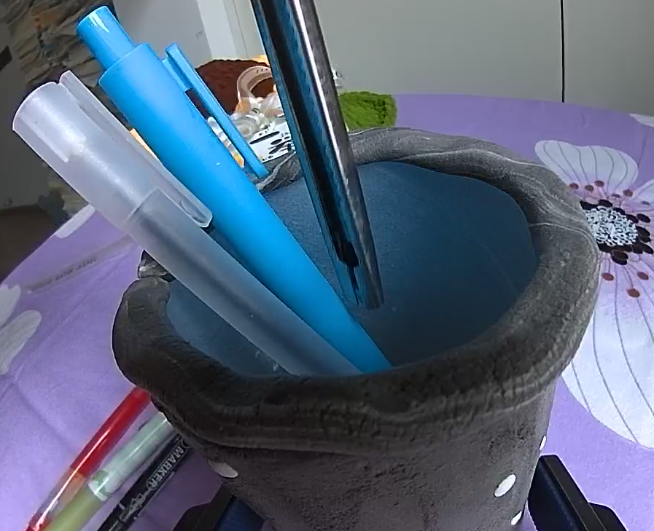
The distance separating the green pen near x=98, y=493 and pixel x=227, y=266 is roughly 13 cm.
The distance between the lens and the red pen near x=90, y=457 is 16 cm.
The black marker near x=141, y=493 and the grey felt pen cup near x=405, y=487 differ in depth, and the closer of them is the grey felt pen cup.
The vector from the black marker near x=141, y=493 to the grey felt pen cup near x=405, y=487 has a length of 13 cm.
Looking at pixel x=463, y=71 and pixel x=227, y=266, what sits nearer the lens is pixel x=227, y=266.
